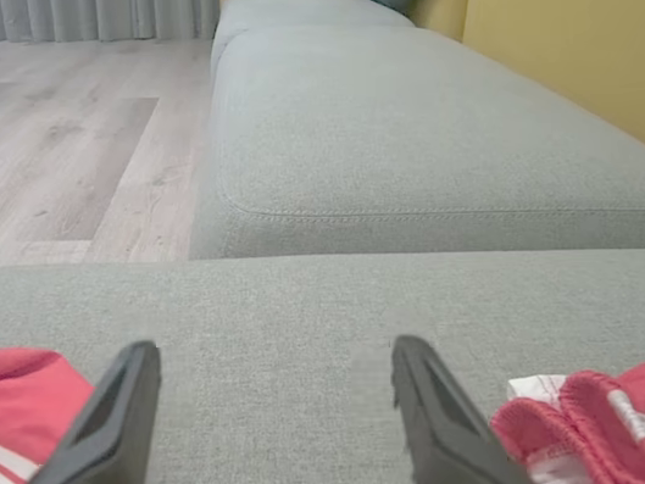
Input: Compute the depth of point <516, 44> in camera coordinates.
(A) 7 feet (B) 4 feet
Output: B
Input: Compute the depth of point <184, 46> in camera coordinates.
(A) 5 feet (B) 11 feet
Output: B
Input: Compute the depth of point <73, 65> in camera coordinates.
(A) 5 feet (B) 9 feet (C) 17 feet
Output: B
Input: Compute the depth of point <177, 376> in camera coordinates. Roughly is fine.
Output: 1 foot.
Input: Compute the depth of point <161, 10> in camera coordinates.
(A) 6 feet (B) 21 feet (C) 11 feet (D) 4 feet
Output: C
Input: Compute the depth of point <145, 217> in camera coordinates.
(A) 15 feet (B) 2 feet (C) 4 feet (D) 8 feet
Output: C
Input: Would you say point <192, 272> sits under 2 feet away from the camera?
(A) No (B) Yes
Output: B
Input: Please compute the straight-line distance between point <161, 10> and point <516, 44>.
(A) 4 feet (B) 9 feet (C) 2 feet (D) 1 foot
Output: B
